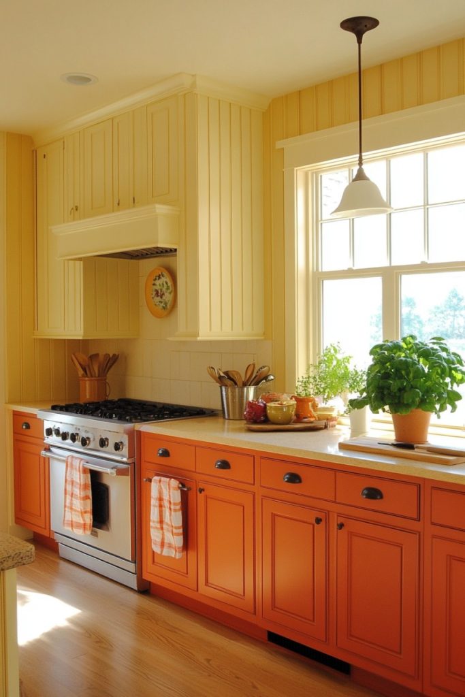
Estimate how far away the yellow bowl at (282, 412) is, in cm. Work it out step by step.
Opposite edges: (266, 412), (295, 412)
True size parallel to the image plane ≈ 14.1 cm
Size in pixels = 295 − 266 = 29 px
Focal length ≈ 680 px
Distance from the camera = focal length × true size / size in pixels = 680 × 14.1 / 29 = 330.6 cm
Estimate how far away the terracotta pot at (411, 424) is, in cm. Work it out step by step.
Opposite edges: (391, 418), (430, 418)
True size parallel to the image plane ≈ 15.8 cm
Size in pixels = 430 − 391 = 39 px
Distance from the camera = focal length × true size / size in pixels = 680 × 15.8 / 39 = 275.5 cm
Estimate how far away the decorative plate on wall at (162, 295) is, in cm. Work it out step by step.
Opposite edges: (160, 266), (160, 319)
True size parallel to the image plane ≈ 32.8 cm
Size in pixels = 319 − 266 = 53 px
Distance from the camera = focal length × true size / size in pixels = 680 × 32.8 / 53 = 420.8 cm
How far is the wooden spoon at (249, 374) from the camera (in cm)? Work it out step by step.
Opposite edges: (252, 362), (245, 386)
True size parallel to the image plane ≈ 13.5 cm
Size in pixels = √((252 − 245)² + (386 − 362)²) = 25 px
Distance from the camera = focal length × true size / size in pixels = 680 × 13.5 / 25 = 367.2 cm
